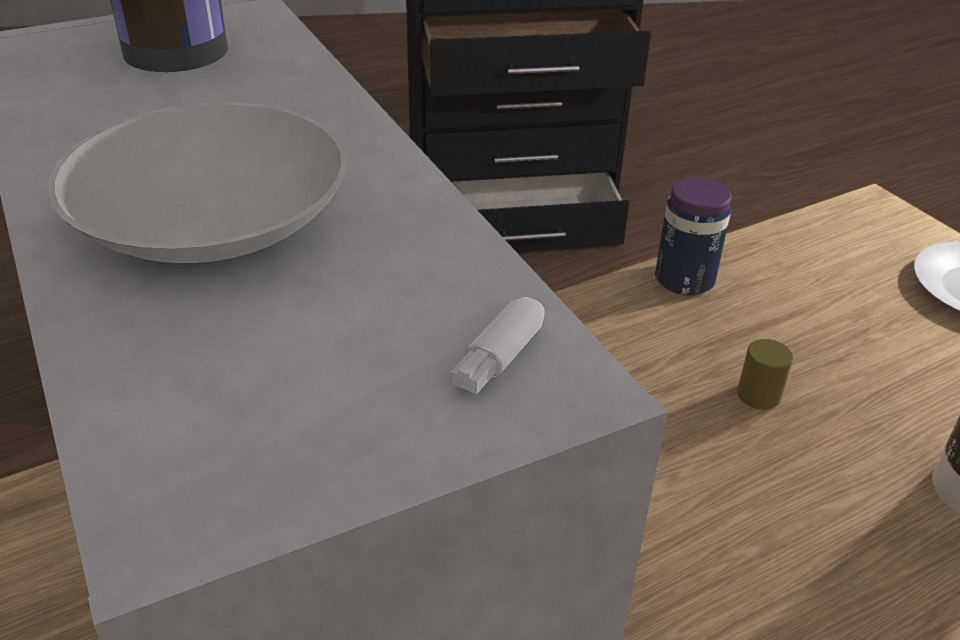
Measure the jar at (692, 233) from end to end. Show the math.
Physical size ≈ 14.3 cm
Edges: (681, 294), (704, 178)
Size in pixels = √((704 − 681)² + (294 − 178)²) = 118 px
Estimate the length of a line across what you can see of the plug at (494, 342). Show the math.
Physical size ≈ 1.6 cm
Edges: (483, 331), (512, 359)
Size in pixels = √((512 − 483)² + (359 − 331)²) = 40 px
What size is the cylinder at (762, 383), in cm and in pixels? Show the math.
Physical size ≈ 7.5 cm
Edges: (756, 408), (773, 340)
Size in pixels = √((773 − 756)² + (408 − 340)²) = 70 px
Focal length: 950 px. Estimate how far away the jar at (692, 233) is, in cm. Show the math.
Distance = focal length × physical size / size in pixels = 950 × 14.3 / 118 = 115.1 cm
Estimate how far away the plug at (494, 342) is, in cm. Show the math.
Distance = focal length × physical size / size in pixels = 950 × 1.6 / 40 = 38.0 cm
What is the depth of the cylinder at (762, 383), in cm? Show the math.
Distance = focal length × physical size / size in pixels = 950 × 7.5 / 70 = 101.8 cm
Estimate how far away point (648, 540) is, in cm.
88.2
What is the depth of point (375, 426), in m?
0.36
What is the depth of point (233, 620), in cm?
31.8
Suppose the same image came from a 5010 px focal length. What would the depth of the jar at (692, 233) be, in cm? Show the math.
Distance = focal length × physical size / size in pixels = 5010 × 14.3 / 118 = 607.1 cm
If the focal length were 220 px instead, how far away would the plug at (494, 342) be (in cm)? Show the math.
Distance = focal length × physical size / size in pixels = 220 × 1.6 / 40 = 8.8 cm
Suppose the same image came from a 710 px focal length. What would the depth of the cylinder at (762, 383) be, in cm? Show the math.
Distance = focal length × physical size / size in pixels = 710 × 7.5 / 70 = 76.1 cm
